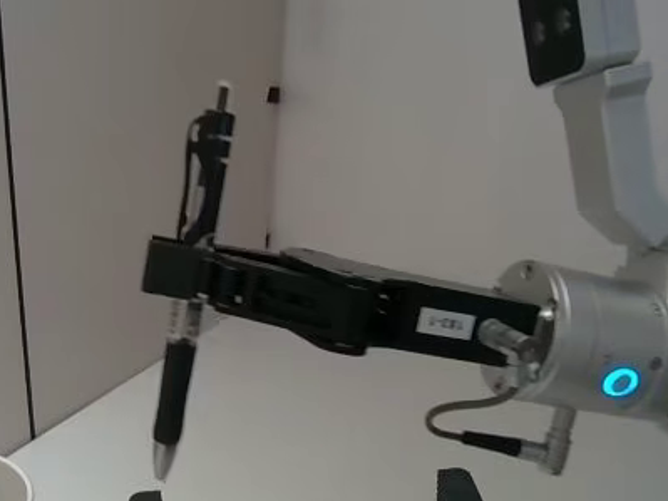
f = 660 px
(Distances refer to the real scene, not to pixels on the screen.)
The Euclidean distance from the point at (116, 223) to the point at (280, 62) measures 12.6 inches.
The z-distance from the camera to the point at (116, 223) is 22.2 inches.
The estimated depth of the point at (280, 62) from the camera is 30.8 inches.
distance from the point at (494, 493) to the point at (42, 156) is roughly 17.5 inches
The distance from the camera to the point at (300, 126) is 31.3 inches.
